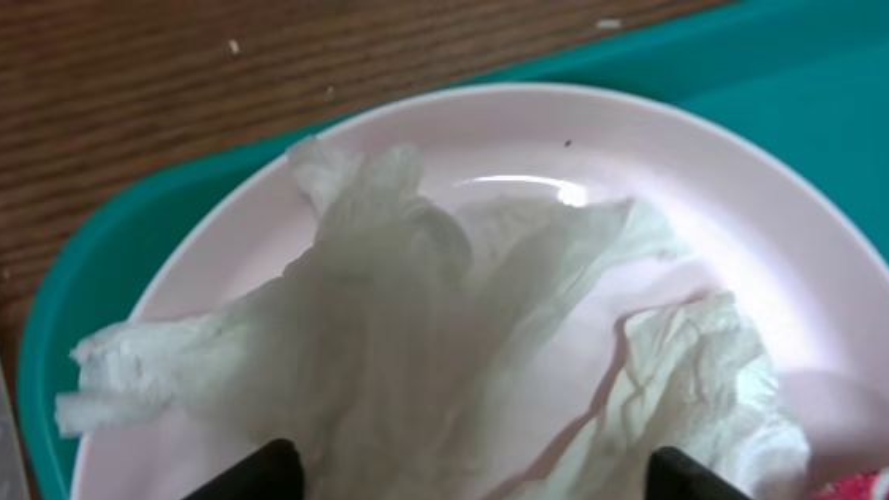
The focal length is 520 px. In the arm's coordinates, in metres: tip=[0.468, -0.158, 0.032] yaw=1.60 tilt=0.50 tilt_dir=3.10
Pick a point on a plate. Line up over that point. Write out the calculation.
Plate: at (581, 144)
Where the gripper would land: (467, 433)
Error right in the picture ~ 0.023 m
Error up in the picture ~ 0.065 m
Picture right, in the arm's axes = (cos(yaw), sin(yaw)) = (cos(1.60), sin(1.60)) = (-0.029, 1.000)
Picture up, in the arm's axes = (-sin(yaw), cos(yaw)) = (-1.000, -0.029)
Move = error right * picture right + error up * picture up = 0.023 * (-0.029, 1.000) + 0.065 * (-1.000, -0.029) = (-0.066, 0.021) m
Goal = tip + move = (0.468, -0.158) + (-0.066, 0.021) = (0.402, -0.137) m
Distance to move = sqrt((-0.066)**2 + 0.021**2) = 0.069 m
Lined up before moving (within 0.02 m)? 0.069 >= 0.02, so no
